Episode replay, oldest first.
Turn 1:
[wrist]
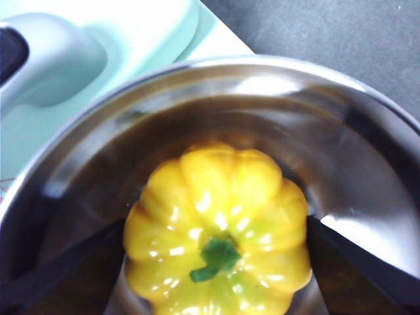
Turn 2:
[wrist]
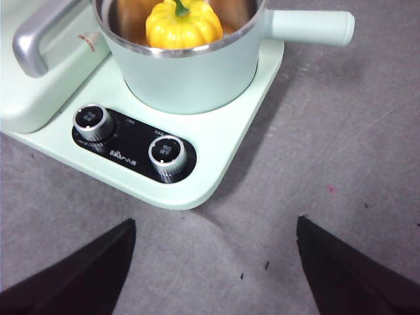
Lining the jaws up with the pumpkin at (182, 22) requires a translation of 3.3 centimeters left and 9.0 centimeters up.
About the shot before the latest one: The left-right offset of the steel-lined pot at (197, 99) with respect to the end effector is 0.7 centimeters left.
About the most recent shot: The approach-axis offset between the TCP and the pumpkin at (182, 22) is 22.5 centimeters.
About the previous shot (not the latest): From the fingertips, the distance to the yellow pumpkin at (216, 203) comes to 2.7 centimeters.
